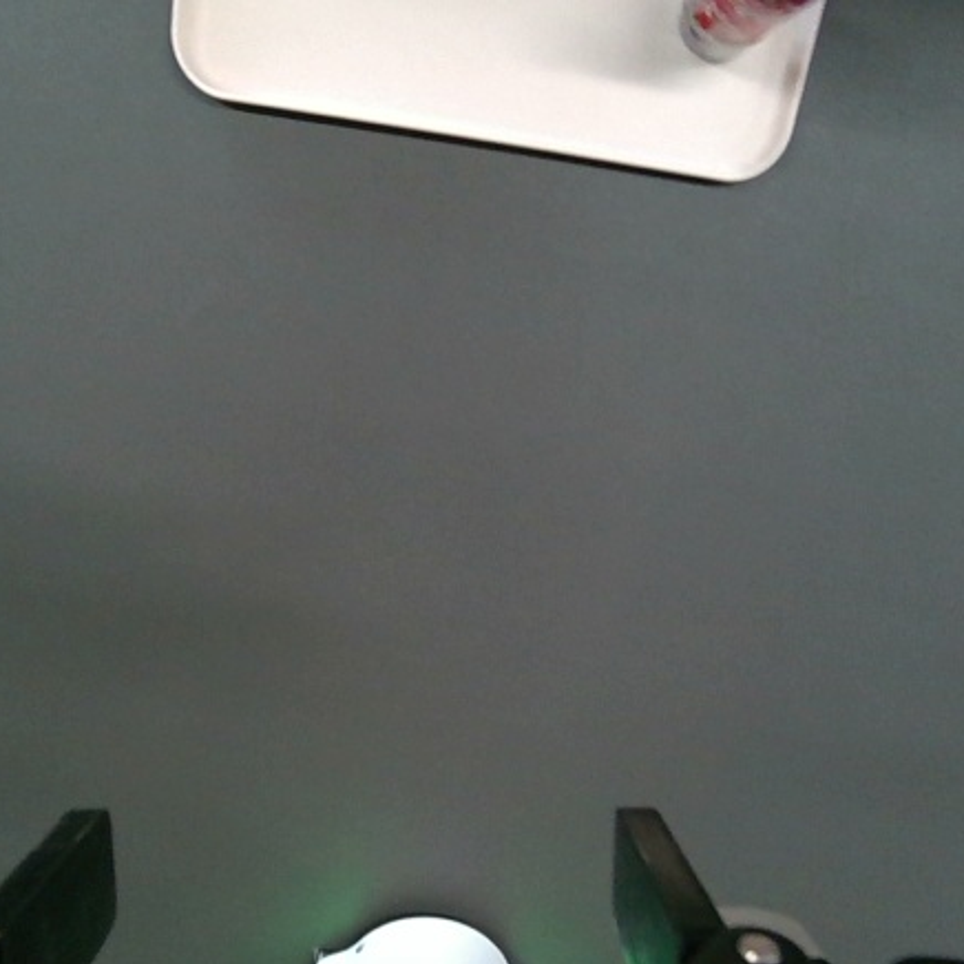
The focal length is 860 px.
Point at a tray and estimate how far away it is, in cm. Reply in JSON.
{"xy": [465, 76], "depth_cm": 50.5}
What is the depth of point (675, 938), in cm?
10.3
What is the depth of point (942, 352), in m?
0.547
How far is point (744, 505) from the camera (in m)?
0.575
